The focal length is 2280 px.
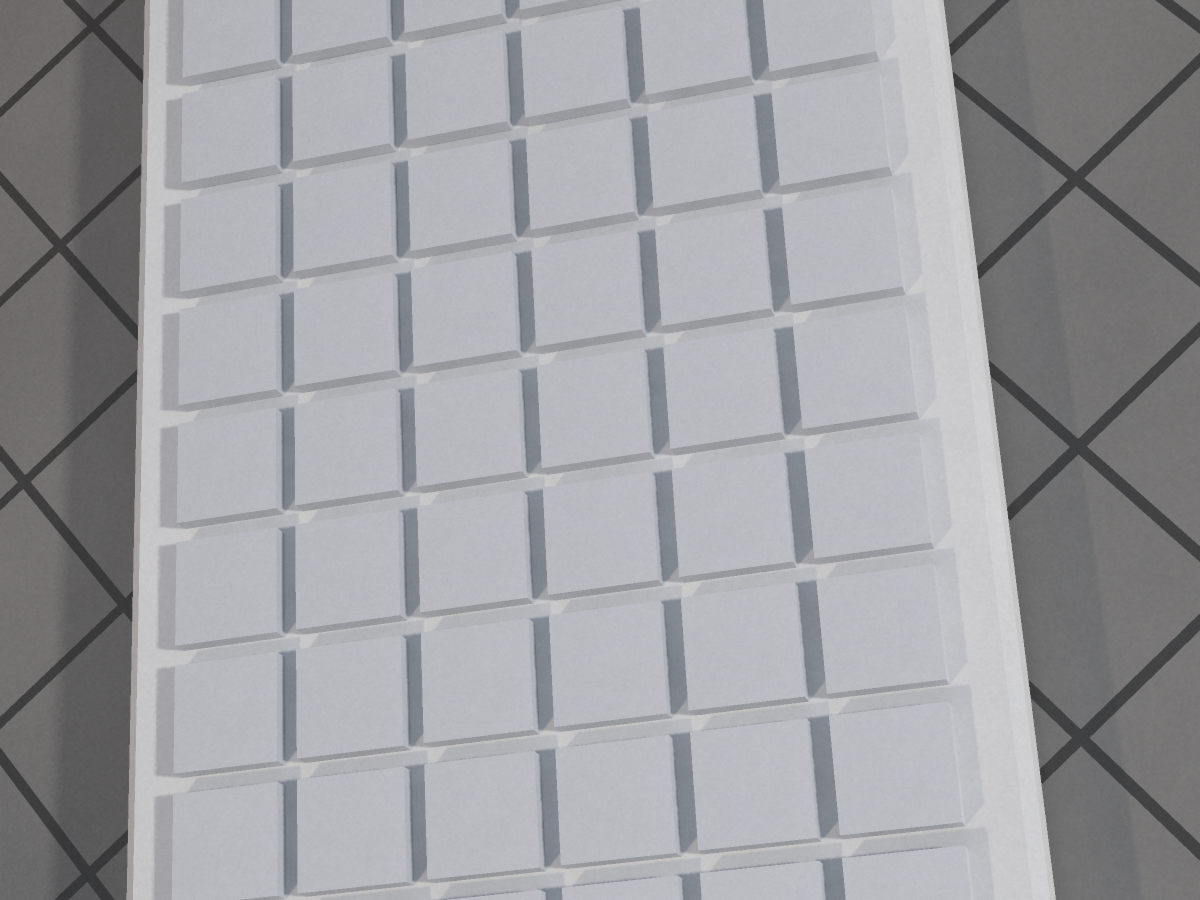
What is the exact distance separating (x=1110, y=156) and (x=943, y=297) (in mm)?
38

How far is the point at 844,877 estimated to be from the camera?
0.295 metres

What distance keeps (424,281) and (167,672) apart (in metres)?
0.069

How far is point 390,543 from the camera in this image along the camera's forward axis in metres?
0.329

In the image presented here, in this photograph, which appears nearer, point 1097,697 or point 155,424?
point 1097,697

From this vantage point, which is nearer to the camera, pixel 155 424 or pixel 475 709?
pixel 475 709

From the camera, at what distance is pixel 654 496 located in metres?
0.321

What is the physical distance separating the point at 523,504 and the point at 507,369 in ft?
0.075

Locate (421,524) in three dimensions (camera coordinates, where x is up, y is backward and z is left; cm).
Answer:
(-1.1, -32.9, 2.6)

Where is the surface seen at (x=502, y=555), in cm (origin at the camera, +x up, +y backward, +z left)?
(-1.5, -32.3, 1.4)

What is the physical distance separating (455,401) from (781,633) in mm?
61

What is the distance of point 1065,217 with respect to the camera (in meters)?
0.335

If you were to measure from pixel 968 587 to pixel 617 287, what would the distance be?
68 mm

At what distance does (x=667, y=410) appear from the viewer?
0.327m

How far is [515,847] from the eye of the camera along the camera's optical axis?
0.308m

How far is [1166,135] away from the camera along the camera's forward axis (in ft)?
1.100

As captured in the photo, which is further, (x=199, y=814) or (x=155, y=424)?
(x=155, y=424)

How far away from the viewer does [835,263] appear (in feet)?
1.064

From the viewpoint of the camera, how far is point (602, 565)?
1.046 feet

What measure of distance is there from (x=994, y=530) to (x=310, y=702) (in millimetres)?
99

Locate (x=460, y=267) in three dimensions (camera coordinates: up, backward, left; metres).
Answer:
(0.027, -0.341, 0.021)
